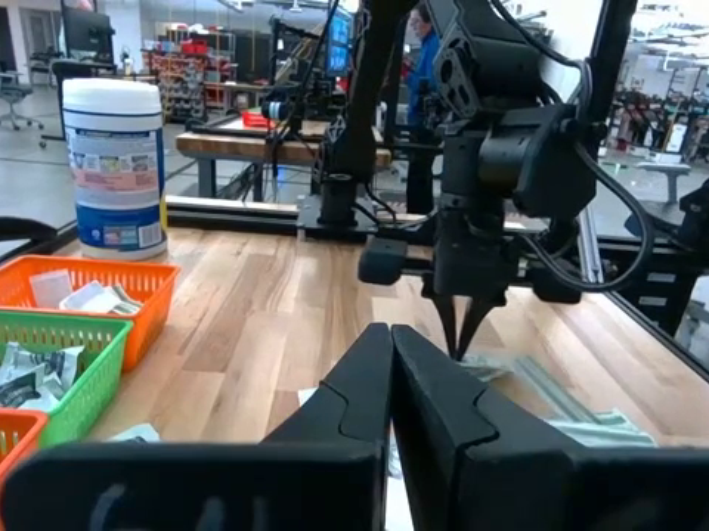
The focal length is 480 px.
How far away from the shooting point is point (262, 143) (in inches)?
48.25

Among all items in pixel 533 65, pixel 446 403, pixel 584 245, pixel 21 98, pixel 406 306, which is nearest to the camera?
pixel 446 403

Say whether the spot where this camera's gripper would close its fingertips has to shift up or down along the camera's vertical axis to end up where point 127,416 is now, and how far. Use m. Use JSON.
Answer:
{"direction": "down", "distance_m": 0.091}

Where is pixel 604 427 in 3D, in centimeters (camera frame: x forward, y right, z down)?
(37.6, 19.8, 12.8)

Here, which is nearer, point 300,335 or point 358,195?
point 300,335

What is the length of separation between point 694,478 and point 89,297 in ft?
1.582

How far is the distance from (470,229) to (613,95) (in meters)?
0.486

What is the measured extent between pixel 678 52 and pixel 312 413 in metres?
4.598

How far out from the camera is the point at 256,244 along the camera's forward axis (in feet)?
2.355

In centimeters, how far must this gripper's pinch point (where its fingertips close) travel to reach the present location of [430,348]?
2.0

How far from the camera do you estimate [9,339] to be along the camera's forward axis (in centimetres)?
36.9

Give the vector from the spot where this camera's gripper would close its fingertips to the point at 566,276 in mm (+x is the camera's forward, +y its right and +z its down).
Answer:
(274, 160, -11)

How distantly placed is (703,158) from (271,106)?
147.70 inches

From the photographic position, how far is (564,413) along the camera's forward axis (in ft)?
1.291

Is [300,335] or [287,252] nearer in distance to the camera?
[300,335]

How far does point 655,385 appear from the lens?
44.9cm

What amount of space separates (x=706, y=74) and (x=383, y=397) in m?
4.642

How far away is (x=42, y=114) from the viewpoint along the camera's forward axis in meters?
4.996

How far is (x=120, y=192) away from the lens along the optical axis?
58.3 cm

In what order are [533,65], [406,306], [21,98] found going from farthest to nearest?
[21,98] → [406,306] → [533,65]

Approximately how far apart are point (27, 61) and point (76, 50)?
1.342 metres

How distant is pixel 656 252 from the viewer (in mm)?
730

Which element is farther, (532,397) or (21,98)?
(21,98)

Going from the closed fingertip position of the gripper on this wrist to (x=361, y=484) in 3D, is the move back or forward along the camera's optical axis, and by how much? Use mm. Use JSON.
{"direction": "back", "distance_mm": 75}

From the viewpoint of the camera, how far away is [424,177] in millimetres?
1869

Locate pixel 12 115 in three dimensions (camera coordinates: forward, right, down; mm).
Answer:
(4638, -3352, -1468)

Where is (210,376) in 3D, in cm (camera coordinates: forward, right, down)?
(40.1, -12.1, 9.4)
